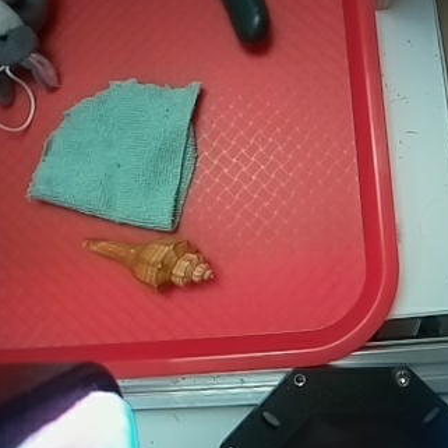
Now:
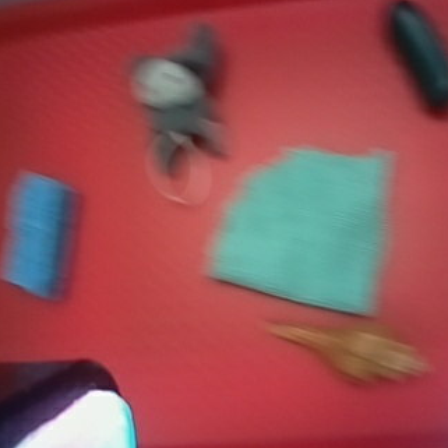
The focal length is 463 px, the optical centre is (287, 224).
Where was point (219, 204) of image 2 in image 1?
[46, 132]
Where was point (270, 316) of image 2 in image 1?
[86, 235]
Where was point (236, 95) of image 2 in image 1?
[67, 31]
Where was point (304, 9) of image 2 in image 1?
out of view
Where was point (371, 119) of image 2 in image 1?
[189, 53]
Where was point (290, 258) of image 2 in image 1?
[104, 181]
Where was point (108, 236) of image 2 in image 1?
out of view
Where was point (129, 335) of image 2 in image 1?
out of view
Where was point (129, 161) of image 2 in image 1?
out of view
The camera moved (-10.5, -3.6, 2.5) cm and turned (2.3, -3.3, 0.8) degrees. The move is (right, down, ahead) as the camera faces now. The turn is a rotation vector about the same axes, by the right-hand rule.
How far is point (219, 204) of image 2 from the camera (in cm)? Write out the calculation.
In image 1: (46, 132)
Lens distortion: too large to triangulate
Depth by eye ~ 29.8 cm
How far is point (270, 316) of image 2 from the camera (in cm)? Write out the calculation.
In image 1: (86, 235)
Lens distortion: small
With the camera's turn undone = (86, 235) rotated by (-2.3, 3.3, -0.8) degrees = (117, 256)
Shift in x = 117 - 270 = -153 px
Pixels from centre = 117 - 287 = -170 px
Depth = (focal length * move right - pixels from centre * move ahead) / shift = (463 * (-10.5) - (-170) * 2.5) / (-153) = (-4861.5 - (-425)) / (-153) = -4436.5 / (-153) = 29.0 cm
